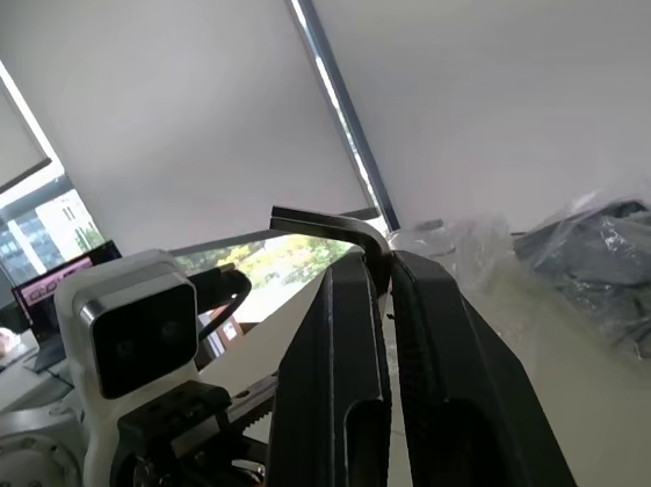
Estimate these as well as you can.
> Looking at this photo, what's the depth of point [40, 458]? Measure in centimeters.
I'd estimate 20.4cm.
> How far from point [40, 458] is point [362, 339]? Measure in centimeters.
It comes to 20.9cm.
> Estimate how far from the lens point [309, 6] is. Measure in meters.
Its depth is about 0.853m.
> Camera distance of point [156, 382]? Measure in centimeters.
I'd estimate 17.9cm.
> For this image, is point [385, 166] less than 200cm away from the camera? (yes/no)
yes
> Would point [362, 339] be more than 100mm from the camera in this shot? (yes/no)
no
